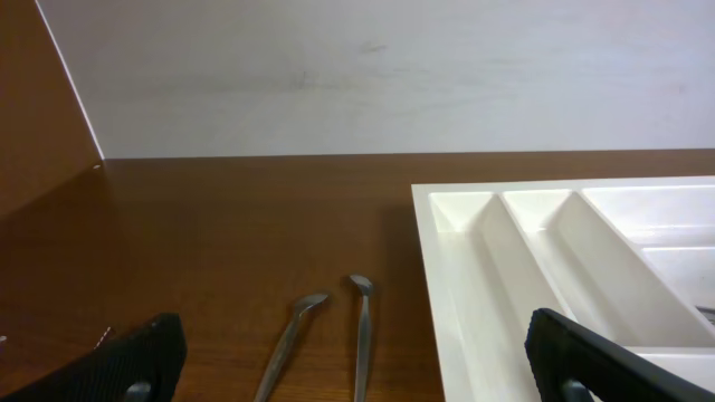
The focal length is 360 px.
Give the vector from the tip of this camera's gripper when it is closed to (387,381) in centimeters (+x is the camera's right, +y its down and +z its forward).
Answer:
(2.2, 9.7, 16.8)

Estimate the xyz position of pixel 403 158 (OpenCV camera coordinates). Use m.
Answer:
(0.075, -0.074, 0.610)

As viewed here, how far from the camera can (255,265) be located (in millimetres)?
390

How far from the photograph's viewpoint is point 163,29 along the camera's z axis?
56.4cm

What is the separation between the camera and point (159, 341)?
8.4 centimetres

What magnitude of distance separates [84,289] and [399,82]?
1.607ft

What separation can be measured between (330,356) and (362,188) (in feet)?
0.925

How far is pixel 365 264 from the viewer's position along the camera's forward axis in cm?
38.2

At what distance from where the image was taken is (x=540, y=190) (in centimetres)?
39.2

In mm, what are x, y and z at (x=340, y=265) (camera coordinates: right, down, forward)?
(-20, 66, 382)

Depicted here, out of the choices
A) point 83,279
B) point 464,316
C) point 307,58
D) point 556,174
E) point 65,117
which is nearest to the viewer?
point 464,316

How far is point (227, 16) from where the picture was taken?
1.796ft

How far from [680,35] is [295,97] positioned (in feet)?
1.867

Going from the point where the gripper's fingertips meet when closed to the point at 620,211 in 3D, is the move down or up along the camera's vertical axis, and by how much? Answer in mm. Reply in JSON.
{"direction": "up", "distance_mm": 23}

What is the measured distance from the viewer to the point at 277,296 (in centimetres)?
34.6

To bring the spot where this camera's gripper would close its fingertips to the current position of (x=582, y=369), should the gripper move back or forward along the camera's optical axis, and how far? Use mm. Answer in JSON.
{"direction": "back", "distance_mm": 22}

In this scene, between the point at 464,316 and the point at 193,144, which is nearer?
the point at 464,316

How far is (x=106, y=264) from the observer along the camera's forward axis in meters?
0.405

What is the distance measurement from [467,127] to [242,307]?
0.446m

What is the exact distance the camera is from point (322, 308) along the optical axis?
1.082ft

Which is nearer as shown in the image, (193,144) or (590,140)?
(590,140)

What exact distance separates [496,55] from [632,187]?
27.2 centimetres

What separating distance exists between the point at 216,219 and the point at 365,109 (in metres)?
0.291

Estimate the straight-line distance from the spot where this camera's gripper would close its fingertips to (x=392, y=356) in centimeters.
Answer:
20.8

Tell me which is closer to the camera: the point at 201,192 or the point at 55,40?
the point at 201,192

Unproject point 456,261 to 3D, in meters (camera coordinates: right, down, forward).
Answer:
(0.100, 0.061, 0.371)

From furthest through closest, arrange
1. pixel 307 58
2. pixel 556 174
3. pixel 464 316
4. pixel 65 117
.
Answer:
pixel 65 117
pixel 307 58
pixel 556 174
pixel 464 316
